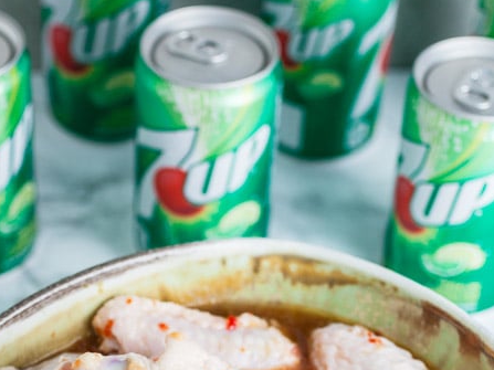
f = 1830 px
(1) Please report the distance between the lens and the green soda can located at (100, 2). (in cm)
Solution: 74.2cm
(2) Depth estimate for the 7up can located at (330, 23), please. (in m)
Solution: 0.739m
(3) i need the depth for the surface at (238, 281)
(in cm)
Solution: 65.4cm
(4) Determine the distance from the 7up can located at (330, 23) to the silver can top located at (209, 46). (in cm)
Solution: 6.8cm
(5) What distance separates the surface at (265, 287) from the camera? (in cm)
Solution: 65.6cm
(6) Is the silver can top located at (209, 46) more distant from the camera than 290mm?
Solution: Yes
